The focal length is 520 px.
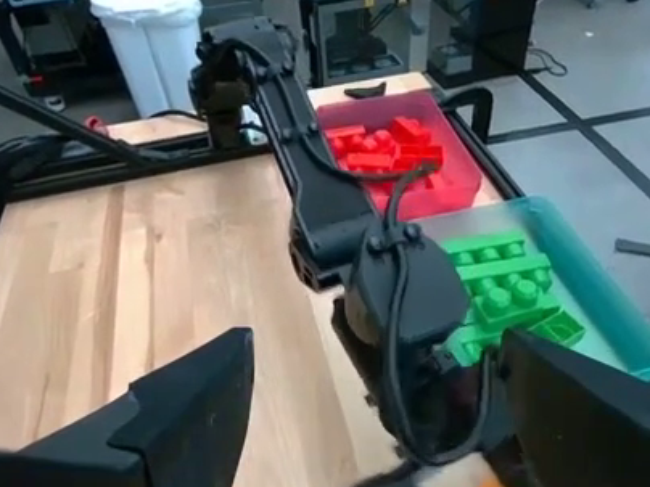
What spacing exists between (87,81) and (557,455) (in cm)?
299.0

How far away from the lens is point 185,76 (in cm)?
231.6

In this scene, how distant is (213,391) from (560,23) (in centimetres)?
362.3

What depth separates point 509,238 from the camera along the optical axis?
0.631 m

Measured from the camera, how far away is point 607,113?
2.364 m

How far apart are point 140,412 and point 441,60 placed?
110.12 inches

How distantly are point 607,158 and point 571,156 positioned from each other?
0.457ft

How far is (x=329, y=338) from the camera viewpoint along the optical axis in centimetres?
58.7

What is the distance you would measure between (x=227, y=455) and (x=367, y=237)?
0.238 meters

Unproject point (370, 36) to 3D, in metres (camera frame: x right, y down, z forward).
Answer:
(0.216, -0.974, 2.451)

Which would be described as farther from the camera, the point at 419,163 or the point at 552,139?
the point at 552,139

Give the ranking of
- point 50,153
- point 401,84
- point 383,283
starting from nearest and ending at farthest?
point 383,283 < point 50,153 < point 401,84

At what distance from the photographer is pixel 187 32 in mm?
2209

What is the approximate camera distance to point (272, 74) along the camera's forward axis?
0.441 m

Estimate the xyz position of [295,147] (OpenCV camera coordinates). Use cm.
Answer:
(-2.3, -7.5, 41.0)

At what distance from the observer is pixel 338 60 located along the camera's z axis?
249.0 cm

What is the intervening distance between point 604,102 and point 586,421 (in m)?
2.775

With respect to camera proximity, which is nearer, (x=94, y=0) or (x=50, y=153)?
(x=50, y=153)

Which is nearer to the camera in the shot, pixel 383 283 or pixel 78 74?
pixel 383 283

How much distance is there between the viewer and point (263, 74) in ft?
1.441

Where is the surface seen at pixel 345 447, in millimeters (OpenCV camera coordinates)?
(19, 196, 493)

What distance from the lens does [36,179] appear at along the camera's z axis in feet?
2.713

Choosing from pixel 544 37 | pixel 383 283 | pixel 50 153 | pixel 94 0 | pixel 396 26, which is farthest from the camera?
pixel 544 37
